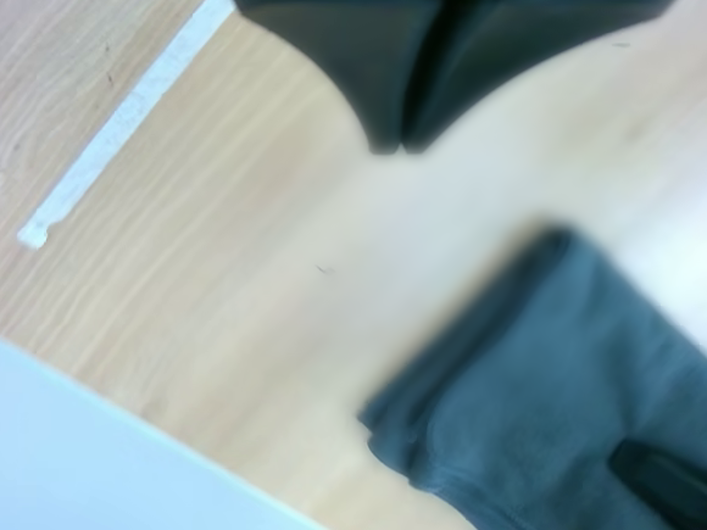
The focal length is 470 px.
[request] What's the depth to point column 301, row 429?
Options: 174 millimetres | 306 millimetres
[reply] 306 millimetres
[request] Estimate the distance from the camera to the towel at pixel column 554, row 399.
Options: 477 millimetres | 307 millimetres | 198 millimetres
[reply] 307 millimetres
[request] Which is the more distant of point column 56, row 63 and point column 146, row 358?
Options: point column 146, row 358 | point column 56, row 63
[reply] point column 146, row 358
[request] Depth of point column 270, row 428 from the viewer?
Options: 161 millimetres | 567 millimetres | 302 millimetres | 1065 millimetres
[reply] 302 millimetres
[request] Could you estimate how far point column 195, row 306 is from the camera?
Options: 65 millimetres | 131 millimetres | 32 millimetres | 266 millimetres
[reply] 266 millimetres
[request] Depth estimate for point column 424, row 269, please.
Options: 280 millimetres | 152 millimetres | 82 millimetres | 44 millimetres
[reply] 280 millimetres
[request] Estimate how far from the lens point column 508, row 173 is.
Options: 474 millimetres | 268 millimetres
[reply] 268 millimetres
